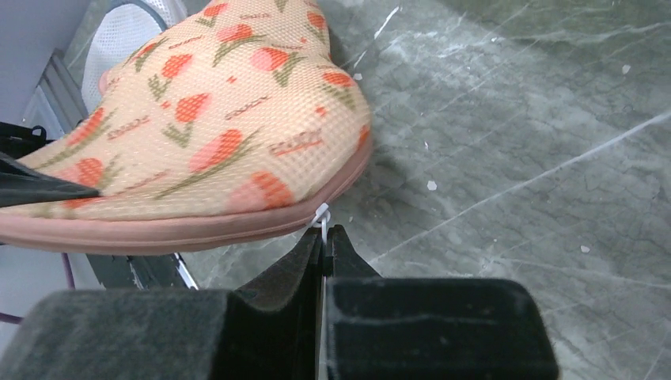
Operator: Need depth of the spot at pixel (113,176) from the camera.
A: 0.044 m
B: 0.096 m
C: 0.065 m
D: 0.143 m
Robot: D: 0.143 m
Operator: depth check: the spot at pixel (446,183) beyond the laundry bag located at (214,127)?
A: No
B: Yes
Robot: B: Yes
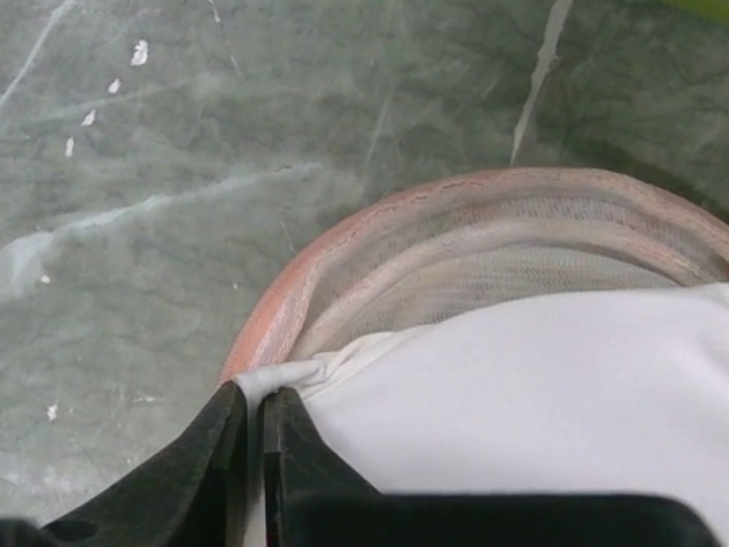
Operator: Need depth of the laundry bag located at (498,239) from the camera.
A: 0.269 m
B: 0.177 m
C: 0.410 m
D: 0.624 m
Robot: B: 0.177 m
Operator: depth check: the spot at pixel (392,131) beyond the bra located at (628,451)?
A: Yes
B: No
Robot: A: Yes
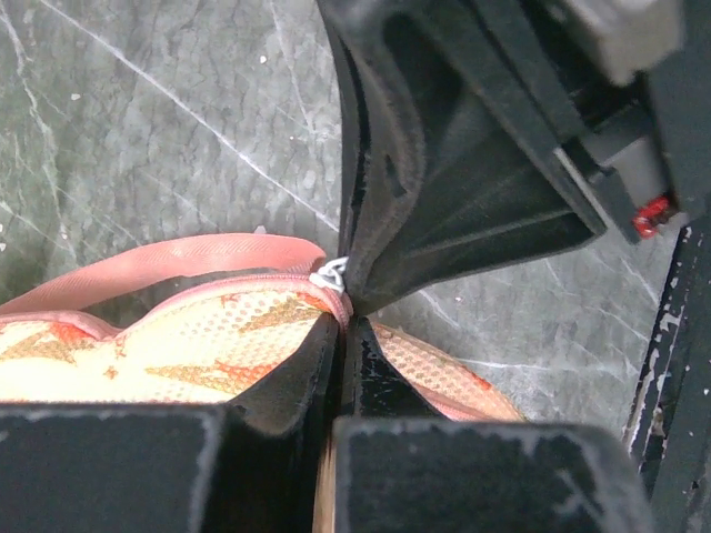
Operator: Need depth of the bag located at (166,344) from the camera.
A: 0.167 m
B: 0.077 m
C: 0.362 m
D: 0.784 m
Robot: A: 0.167 m
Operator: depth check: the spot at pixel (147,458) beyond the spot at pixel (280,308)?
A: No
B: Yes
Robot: A: No
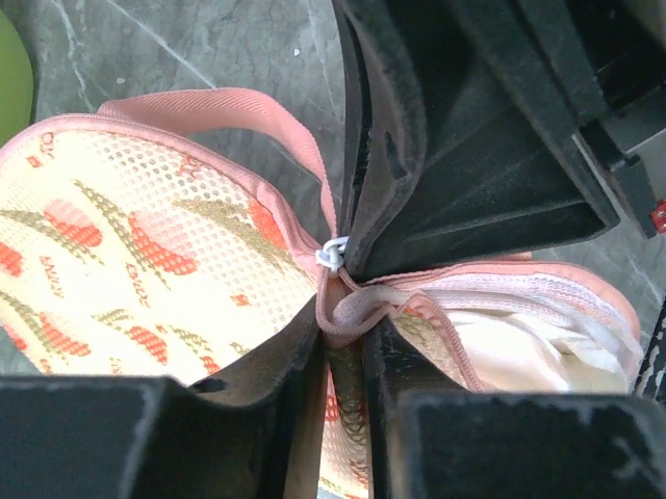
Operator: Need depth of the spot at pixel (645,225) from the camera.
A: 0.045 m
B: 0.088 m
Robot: B: 0.088 m
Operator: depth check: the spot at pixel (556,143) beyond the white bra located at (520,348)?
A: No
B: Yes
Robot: A: No
